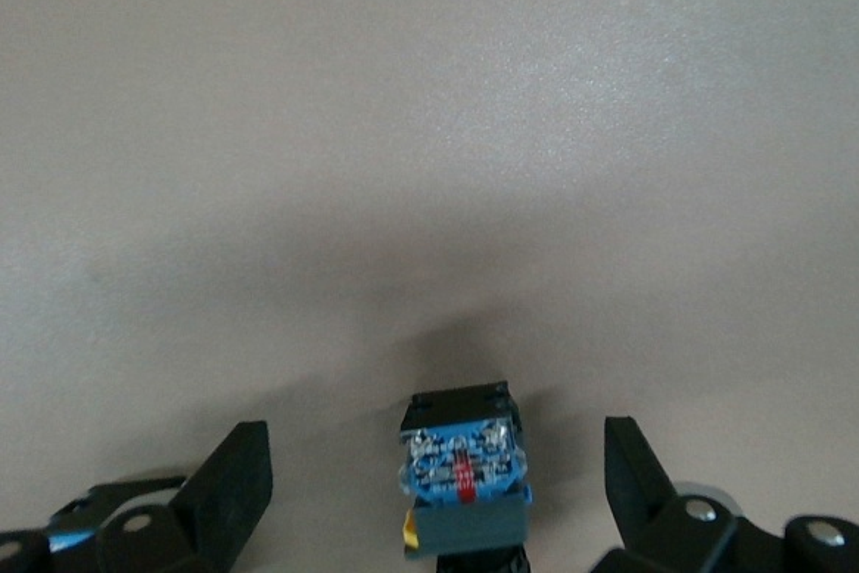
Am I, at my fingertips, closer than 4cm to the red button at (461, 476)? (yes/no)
Yes

